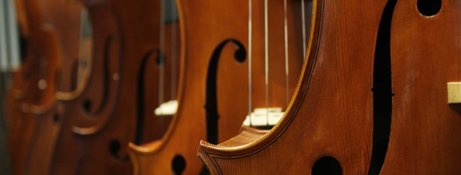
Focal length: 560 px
The z-distance from the camera to the violin bridge near (264,117) is 30.1 cm.
The real-world distance between the spot at (405,91) and the violin bridge near (264,117) is approximately 8.3 cm.
The photo places the f-hole near (213,88) at a depth of 33.3 cm.
